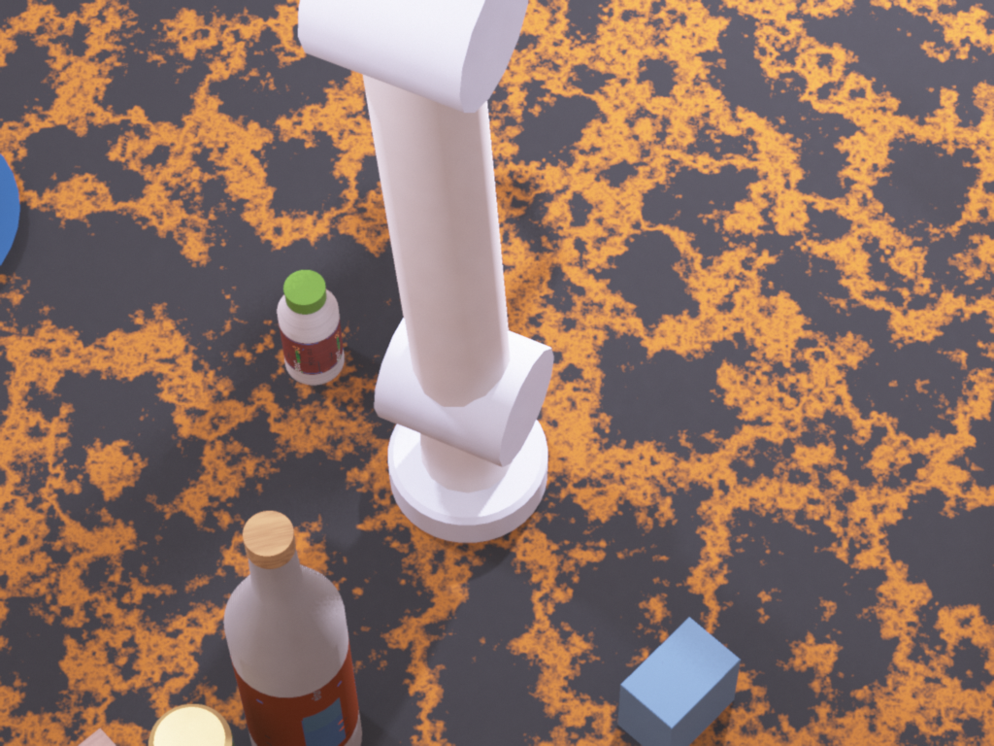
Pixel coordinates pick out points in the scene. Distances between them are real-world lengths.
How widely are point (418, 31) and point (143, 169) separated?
2.420 ft

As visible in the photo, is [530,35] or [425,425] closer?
[425,425]

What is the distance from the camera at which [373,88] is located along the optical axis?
4.582ft

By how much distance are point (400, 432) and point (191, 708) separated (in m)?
0.303

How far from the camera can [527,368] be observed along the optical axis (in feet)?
5.628

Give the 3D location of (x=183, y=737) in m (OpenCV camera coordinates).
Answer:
(-0.198, 0.231, 1.625)

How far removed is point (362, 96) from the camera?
205.2cm

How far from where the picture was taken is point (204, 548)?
1.845 metres

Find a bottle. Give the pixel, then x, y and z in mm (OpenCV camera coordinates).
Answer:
(290,645), at (-127, 167, 1578)

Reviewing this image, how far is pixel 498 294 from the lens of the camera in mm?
1621

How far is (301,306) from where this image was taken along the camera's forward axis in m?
1.835

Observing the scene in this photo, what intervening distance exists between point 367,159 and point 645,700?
535 mm

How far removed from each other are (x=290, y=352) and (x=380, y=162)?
42.6 cm

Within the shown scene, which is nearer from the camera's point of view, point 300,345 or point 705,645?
point 705,645

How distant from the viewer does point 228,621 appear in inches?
63.01

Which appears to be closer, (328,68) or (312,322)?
(312,322)

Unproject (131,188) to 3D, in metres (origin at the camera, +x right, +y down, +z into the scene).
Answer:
(-0.286, -0.144, 2.009)

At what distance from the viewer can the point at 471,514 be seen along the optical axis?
1.817 meters
